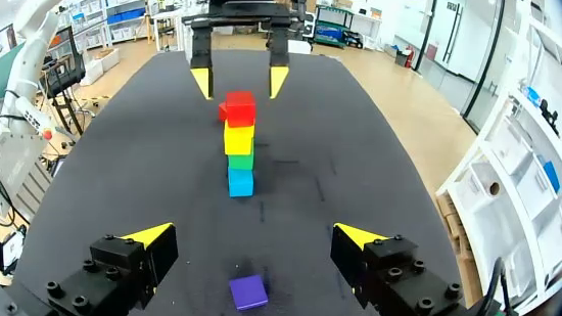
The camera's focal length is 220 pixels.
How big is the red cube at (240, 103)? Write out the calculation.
Actual size ~ 4.0 cm
Opposite edges: (240, 91), (240, 126)
Size in the image = 126 - 91 = 35 px
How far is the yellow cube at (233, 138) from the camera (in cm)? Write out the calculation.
Actual size ~ 3.2 cm
Opposite edges: (224, 138), (252, 138)
Size in the image = 252 - 224 = 28 px
Distance = focal length * actual size / size in the image = 220 * 3.2 / 28 = 25.1 cm
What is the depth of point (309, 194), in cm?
29.0
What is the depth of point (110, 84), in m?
2.10
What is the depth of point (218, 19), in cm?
20.8
